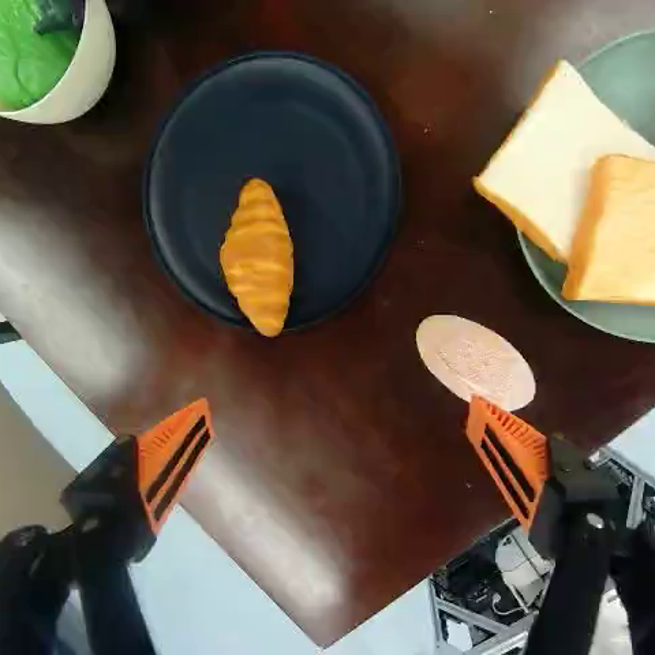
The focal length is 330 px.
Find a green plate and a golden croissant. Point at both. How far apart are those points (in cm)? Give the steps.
Green plate: at (545, 280), depth ≈ 28.6 cm
Golden croissant: at (255, 261), depth ≈ 28.6 cm
Difference in the image plane ≈ 25.6 cm
Depth difference = 28.6 - 28.6 = 0.0 cm
Straight-line distance = √(difference in the image plane² + depth difference²) = √(25.6² + 0.0²) = 25.6 cm
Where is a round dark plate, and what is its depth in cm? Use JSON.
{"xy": [340, 123], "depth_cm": 30.5}
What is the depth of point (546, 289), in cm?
28.5
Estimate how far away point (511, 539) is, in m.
0.727
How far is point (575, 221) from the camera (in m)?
0.262
